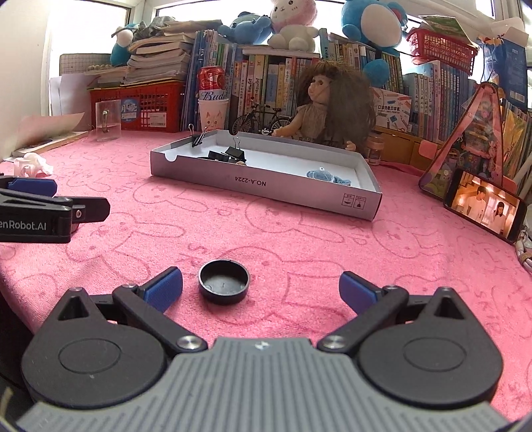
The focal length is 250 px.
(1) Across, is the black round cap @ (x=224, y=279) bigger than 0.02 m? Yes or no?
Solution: Yes.
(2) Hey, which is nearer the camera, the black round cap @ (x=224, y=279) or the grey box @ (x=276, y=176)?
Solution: The black round cap.
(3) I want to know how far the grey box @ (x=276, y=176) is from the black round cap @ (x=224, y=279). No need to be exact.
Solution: Approx. 15 cm.
